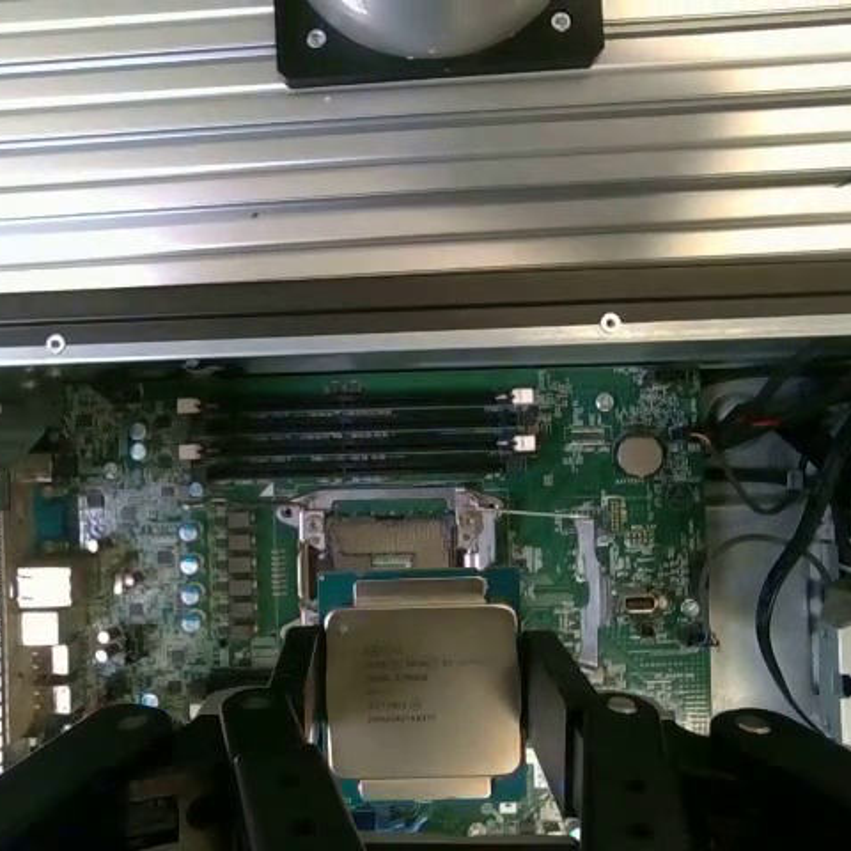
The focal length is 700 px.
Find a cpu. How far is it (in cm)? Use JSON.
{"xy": [422, 692], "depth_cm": 14.1}
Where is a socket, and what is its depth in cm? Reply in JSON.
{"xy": [390, 536], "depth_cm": 31.8}
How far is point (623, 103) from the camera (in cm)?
34.5
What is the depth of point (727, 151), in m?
0.341
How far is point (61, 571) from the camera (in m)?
0.301
